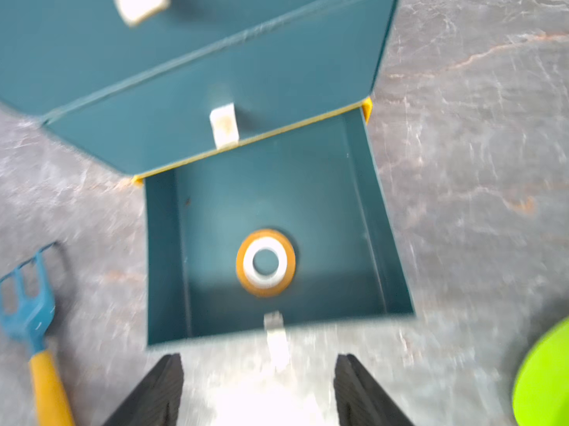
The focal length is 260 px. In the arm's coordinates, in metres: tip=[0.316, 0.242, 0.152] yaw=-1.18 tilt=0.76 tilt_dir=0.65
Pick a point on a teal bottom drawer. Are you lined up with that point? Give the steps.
Teal bottom drawer: at (296, 183)
Spot straight below the gripper: (294, 330)
Offset right in the image ≈ 0.006 m
Offset up in the image ≈ 0.126 m
Image right, in the arm's axes = (cos(yaw), sin(yaw)) = (cos(-1.18), sin(-1.18)) = (0.381, -0.925)
Image up, in the arm's axes = (-sin(yaw), cos(yaw)) = (0.925, 0.381)
Move = offset right × image right + offset up × image up = 0.006 × (0.381, -0.925) + 0.126 × (0.925, 0.381) = (0.119, 0.042) m
Target = tip + move = (0.316, 0.242) + (0.119, 0.042) = (0.435, 0.284) m
Length of the move = √(0.119² + 0.042²) = 0.126 m
Lined up (within 0.02 m)? 0.126 ≥ 0.02, so no
